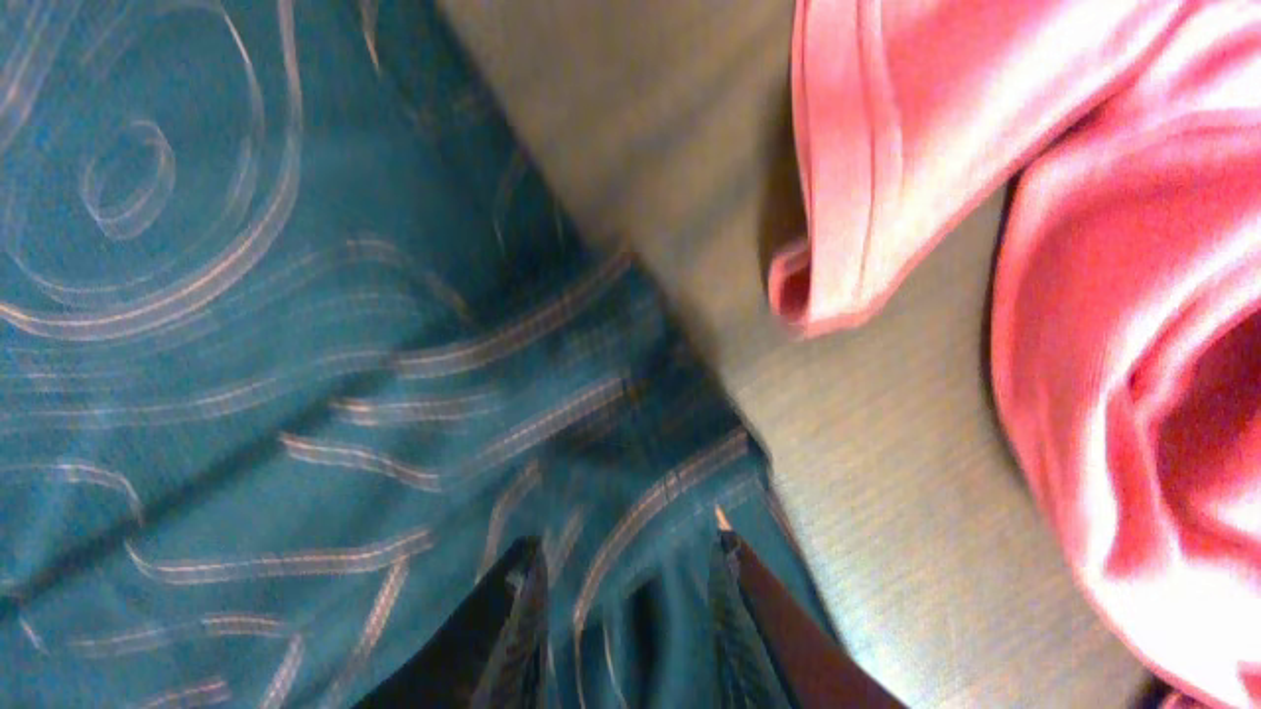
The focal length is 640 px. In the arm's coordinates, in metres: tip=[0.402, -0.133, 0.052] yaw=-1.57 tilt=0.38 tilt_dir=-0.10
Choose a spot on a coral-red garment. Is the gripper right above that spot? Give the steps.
Coral-red garment: pixel (1084, 91)
Where the gripper would land: (614, 482)
Offset right in the picture ≈ 0.099 m
Offset up in the picture ≈ 0.089 m
Picture right, in the arm's axes = (cos(yaw), sin(yaw)) = (cos(-1.57), sin(-1.57)) = (0.001, -1.000)
Picture up, in the arm's axes = (-sin(yaw), cos(yaw)) = (1.000, 0.001)
Move = offset right × picture right + offset up × picture up = 0.099 × (0.001, -1.000) + 0.089 × (1.000, 0.001) = (0.089, -0.099) m
Target = tip + move = (0.402, -0.133) + (0.089, -0.099) = (0.491, -0.232) m
Distance to move = √(0.089² + (-0.099)²) = 0.133 m
Lined up (within 0.02 m)? 0.133 ≥ 0.02, so no
